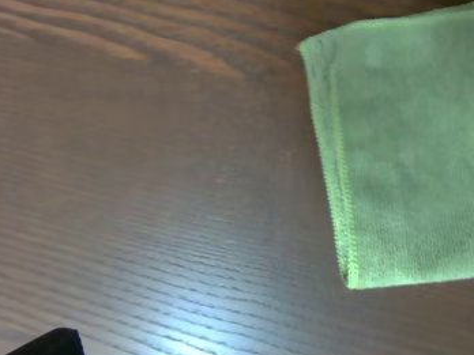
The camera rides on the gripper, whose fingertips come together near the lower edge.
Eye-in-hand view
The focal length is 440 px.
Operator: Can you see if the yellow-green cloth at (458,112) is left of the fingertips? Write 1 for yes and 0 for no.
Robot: 0
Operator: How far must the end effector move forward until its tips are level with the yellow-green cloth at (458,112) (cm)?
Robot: 16.7 cm
